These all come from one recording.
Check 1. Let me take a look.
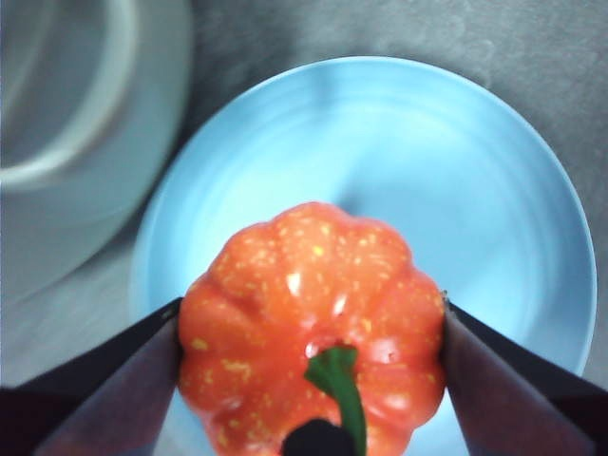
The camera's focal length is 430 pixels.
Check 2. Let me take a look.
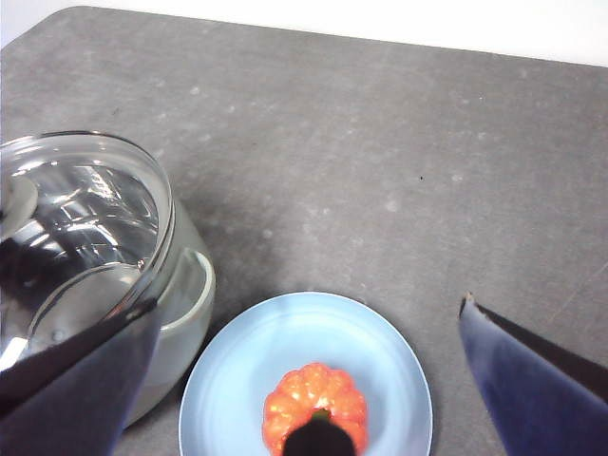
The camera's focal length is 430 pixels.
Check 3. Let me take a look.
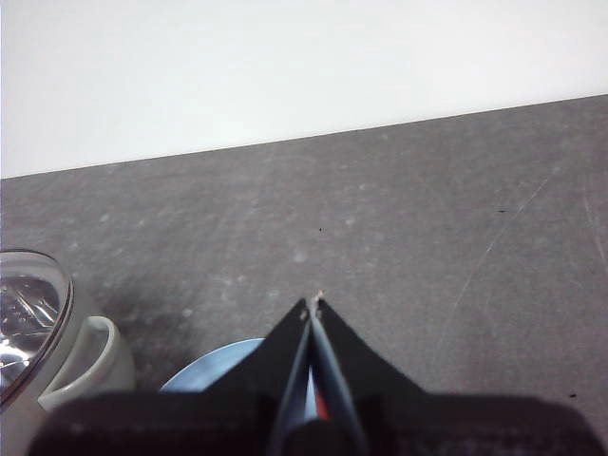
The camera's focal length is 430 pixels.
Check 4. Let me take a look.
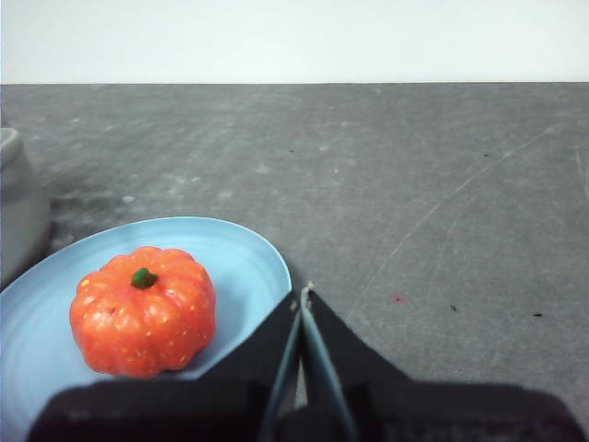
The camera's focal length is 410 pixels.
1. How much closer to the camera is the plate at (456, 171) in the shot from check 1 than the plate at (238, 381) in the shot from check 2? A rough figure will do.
165 mm
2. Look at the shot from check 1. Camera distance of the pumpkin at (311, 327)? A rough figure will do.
104 mm
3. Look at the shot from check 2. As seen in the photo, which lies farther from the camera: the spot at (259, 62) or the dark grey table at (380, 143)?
The spot at (259, 62)
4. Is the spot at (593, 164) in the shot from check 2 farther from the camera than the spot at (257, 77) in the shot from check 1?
Yes
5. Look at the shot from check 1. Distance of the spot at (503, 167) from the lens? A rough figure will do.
204 mm
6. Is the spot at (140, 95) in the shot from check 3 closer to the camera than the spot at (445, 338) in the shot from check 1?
No
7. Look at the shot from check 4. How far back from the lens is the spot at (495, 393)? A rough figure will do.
56 mm
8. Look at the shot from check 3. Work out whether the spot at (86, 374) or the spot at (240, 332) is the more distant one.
The spot at (240, 332)
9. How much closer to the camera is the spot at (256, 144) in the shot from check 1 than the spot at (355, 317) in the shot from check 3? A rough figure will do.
215 mm
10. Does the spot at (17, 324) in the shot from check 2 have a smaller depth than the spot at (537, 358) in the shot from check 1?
No
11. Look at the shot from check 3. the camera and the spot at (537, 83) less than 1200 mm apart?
Yes
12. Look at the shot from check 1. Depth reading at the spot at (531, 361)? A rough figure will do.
93 mm
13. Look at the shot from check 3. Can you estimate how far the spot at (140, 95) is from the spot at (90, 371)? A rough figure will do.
615 mm
